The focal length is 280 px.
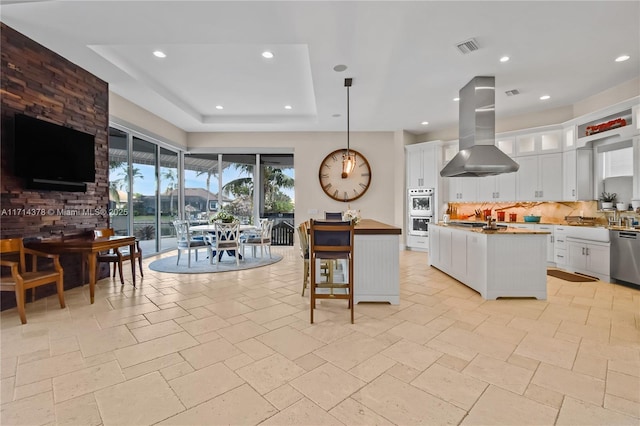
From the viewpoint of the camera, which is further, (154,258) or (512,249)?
(154,258)

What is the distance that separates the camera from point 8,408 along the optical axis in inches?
62.0

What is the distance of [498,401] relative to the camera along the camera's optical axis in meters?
1.63

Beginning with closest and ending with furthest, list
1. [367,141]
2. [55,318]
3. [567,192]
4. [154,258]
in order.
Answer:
1. [55,318]
2. [567,192]
3. [154,258]
4. [367,141]

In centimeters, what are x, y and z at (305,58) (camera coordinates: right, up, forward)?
(-20, 218, 395)

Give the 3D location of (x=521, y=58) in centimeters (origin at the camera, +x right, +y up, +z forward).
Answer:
(255, 195, 355)

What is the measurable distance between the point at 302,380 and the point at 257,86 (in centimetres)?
457

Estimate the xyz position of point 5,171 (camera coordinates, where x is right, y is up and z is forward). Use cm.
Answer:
(-344, 45, 307)

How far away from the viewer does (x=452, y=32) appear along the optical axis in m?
3.00

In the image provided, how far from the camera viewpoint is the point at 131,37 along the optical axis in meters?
3.12

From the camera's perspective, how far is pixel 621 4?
2600 millimetres

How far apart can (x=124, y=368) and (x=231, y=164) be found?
6.18 meters

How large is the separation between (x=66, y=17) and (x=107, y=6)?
590 millimetres

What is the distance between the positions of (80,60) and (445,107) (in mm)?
5799

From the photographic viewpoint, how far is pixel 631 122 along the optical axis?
4.16 m

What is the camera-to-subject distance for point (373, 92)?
4668 millimetres

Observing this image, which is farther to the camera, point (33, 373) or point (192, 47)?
point (192, 47)

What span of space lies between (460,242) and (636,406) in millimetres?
2589

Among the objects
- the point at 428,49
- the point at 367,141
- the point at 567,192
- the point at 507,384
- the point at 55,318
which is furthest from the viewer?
the point at 367,141

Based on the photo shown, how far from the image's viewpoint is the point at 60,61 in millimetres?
3590

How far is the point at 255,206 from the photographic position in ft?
24.6

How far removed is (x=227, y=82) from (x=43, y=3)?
2330 millimetres
